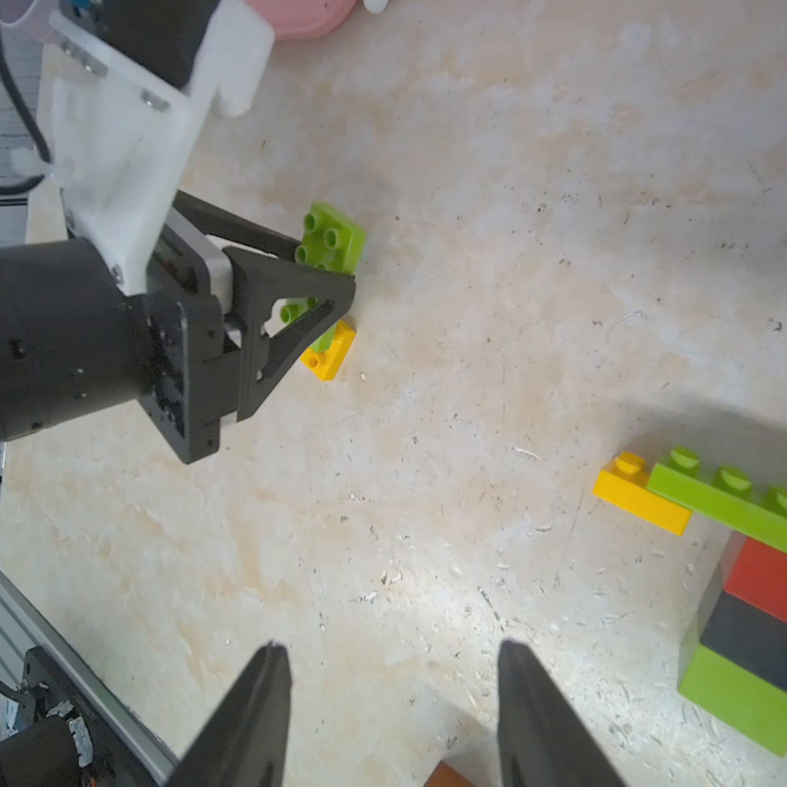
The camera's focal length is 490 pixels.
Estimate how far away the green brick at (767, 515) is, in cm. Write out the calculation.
Real size: about 1.8 cm
Edges: (757, 540), (780, 488)
Apparent size = sqrt((780 - 757)^2 + (540 - 488)^2) = 57 px
Distance from the camera = focal length * real size / apparent size = 490 * 1.8 / 57 = 15.5 cm
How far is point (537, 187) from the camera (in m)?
0.226
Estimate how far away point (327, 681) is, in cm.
29.3
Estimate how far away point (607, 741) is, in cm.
21.2
